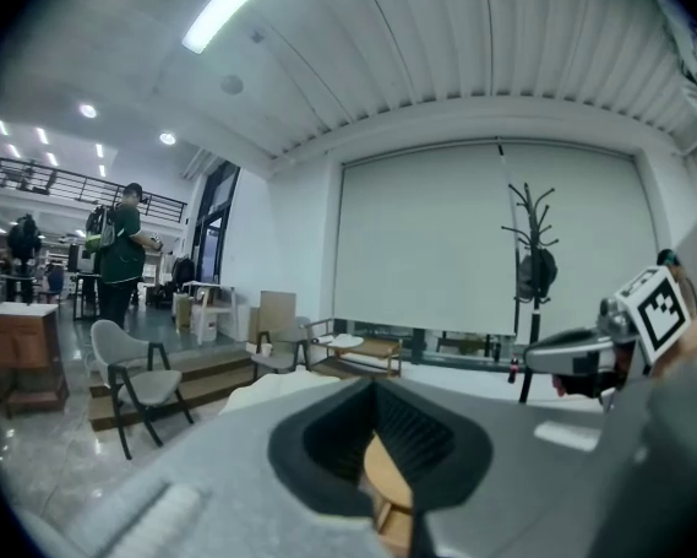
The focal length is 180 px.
(1) Compute the depth of the surface at (369,115) in camera coordinates. Use m. Use a full sentence.
Solution: By my estimate, the surface at (369,115) is 1.60 meters from the camera.
(2) the depth at the surface at (370,177)? Use m. Use a full sentence.
Solution: The z-distance from the camera to the surface at (370,177) is 1.88 meters.
(3) Does the surface at (281,261) or the surface at (375,204) sit farther from the camera? Use a full sentence.
Solution: Between the surface at (281,261) and the surface at (375,204), the greater distance from the camera belongs to the surface at (281,261).
(4) Am I right that the surface at (210,252) is closer to the camera than the surface at (380,231), or not?
Solution: nope
(5) Depth to the surface at (222,149), please. Use m. Use a full sentence.
Solution: From the viewpoint of this photo, the surface at (222,149) is 1.79 meters away.
